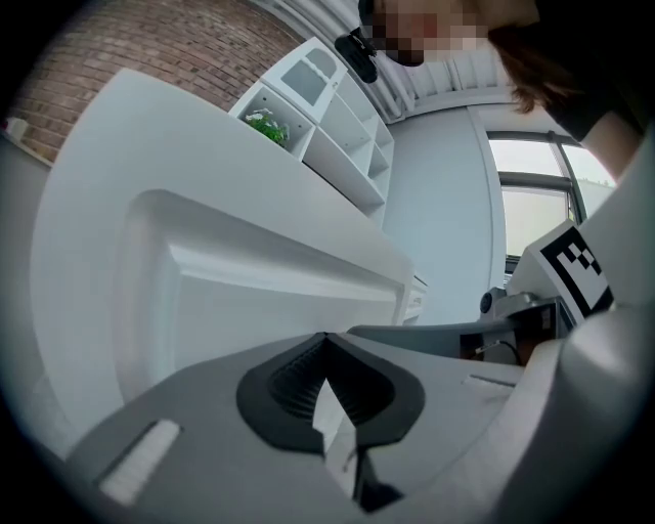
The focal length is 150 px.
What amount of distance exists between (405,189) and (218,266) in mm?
1575

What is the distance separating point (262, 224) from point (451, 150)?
1.839 m

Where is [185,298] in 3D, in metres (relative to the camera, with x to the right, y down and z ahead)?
(-0.074, 0.020, 0.062)

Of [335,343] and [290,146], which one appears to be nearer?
[335,343]

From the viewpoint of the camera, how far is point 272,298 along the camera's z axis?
0.098 m

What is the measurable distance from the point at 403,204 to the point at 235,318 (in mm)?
1486

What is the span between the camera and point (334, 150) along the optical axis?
2.220ft

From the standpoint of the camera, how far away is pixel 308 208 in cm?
9.2

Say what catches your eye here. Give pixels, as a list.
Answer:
- shelves (321, 119)

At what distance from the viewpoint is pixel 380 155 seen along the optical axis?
97.3 cm

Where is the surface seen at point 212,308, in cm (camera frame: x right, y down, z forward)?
(-6.5, 2.8, 7.3)

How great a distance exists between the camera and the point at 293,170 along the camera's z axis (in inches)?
3.62

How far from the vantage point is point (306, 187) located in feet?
0.326

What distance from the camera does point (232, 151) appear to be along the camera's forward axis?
2.57 inches

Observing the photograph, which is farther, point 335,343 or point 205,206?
point 335,343

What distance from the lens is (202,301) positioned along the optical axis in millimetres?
69

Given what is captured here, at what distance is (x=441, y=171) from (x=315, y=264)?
161.4 cm

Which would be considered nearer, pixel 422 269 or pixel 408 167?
pixel 422 269
